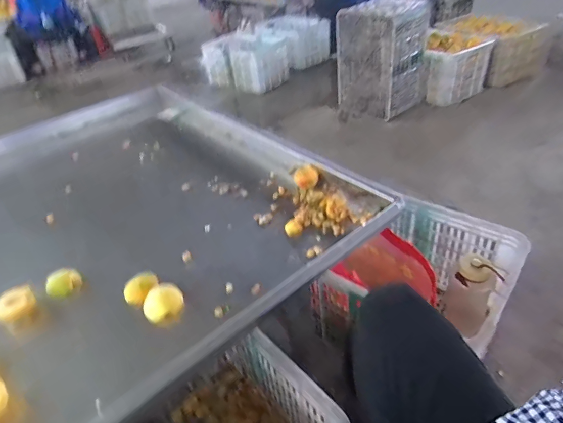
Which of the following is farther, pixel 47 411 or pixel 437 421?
pixel 47 411

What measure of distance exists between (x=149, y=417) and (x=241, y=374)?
22.6cm

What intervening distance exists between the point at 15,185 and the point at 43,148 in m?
0.14

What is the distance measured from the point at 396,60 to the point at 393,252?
1.05 metres

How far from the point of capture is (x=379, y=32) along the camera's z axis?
159.3cm

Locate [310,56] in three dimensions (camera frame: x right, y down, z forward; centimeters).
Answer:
(18.7, -99.7, 245.4)

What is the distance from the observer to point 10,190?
117.0cm

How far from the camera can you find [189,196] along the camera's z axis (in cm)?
88.4

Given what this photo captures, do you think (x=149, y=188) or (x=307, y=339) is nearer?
(x=307, y=339)

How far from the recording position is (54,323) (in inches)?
24.28

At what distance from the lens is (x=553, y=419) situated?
303 mm

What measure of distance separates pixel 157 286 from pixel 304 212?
0.31 metres

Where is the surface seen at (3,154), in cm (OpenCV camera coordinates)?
(-84.0, -17.2, 115.3)

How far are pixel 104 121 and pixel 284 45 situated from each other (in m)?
1.42

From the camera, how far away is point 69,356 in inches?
23.99

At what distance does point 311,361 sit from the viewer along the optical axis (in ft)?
2.64

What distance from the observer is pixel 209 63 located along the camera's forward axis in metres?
2.39

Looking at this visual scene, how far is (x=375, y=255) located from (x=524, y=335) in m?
0.40

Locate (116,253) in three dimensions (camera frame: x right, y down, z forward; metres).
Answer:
(-0.368, 0.094, 0.853)

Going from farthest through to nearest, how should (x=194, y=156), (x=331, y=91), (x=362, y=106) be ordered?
(x=331, y=91) > (x=362, y=106) > (x=194, y=156)

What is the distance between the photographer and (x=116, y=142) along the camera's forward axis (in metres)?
1.10

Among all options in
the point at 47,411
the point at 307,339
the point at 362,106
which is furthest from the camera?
the point at 362,106

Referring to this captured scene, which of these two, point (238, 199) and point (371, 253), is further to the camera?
point (371, 253)
